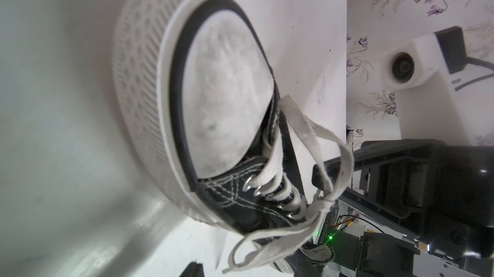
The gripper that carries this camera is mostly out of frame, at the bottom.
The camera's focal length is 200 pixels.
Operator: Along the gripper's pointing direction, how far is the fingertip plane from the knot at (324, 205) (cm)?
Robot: roughly 4.0 centimetres
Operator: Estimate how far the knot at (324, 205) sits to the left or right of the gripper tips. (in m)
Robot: right: 0.048 metres
